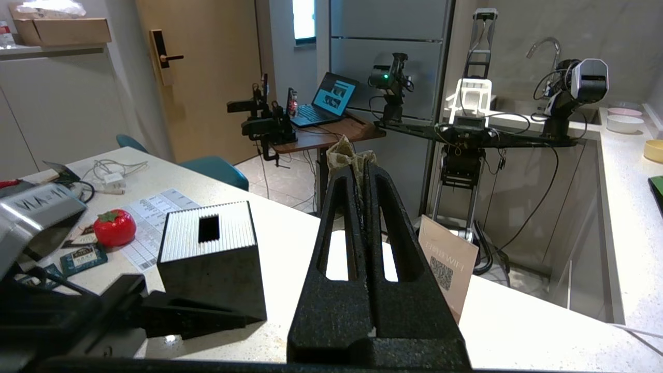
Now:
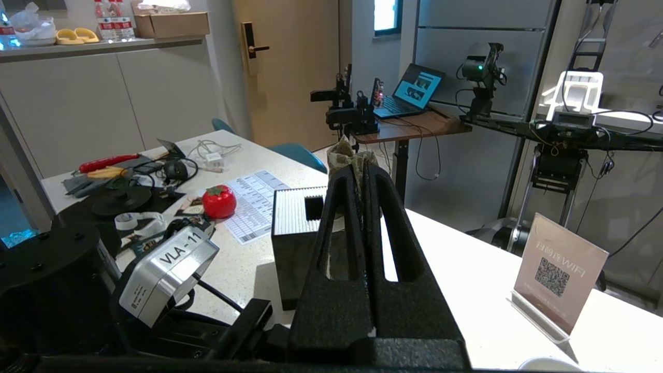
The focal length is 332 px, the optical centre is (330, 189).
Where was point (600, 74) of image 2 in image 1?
[489, 81]
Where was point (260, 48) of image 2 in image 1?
[173, 58]
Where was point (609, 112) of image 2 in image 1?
[499, 114]
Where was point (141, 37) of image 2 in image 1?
[24, 44]
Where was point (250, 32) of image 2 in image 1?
[160, 41]
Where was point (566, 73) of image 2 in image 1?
[462, 80]
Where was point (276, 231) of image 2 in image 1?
[164, 257]
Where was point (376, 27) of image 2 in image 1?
[296, 35]
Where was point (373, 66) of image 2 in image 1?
[294, 75]
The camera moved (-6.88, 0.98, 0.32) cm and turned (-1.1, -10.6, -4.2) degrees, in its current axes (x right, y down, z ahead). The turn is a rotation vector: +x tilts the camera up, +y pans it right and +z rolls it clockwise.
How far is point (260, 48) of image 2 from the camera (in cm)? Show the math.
In image 1: (173, 58)
Lens distortion: small
Without the rotation = (173, 58) rotated by (1.1, 10.6, 4.2) degrees = (251, 51)
Disparity in x = 251 - 260 = -9 px, too small to triangulate
Estimated depth ≈ 242.7 cm
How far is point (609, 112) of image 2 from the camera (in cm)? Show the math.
In image 1: (499, 114)
Lens distortion: too large to triangulate
Estimated depth ≈ 118.1 cm
